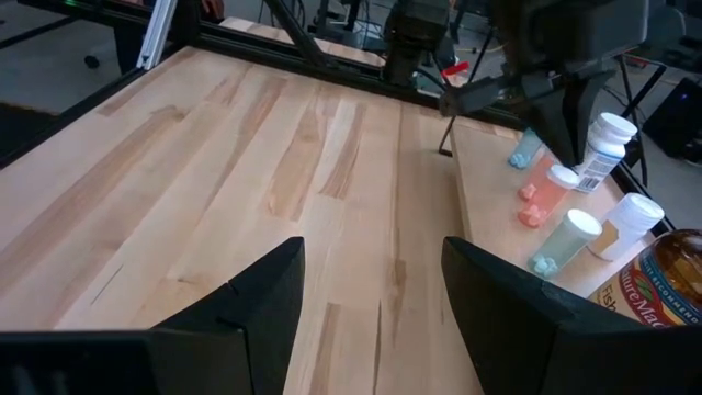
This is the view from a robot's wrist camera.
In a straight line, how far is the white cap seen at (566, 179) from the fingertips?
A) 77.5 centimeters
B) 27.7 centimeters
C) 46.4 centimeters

B

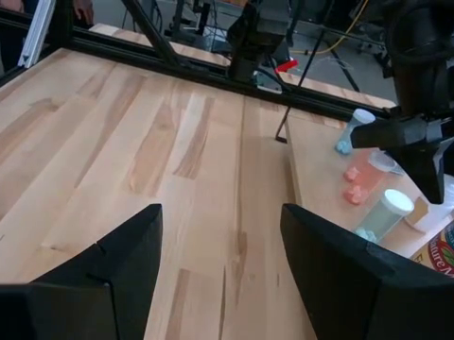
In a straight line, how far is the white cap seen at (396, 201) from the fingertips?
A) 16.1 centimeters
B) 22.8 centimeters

B

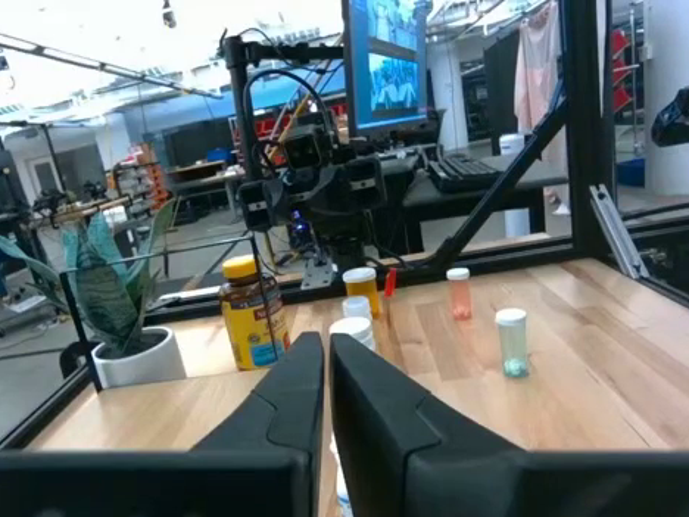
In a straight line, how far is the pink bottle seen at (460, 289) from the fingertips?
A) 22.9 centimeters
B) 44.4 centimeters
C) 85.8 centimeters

B

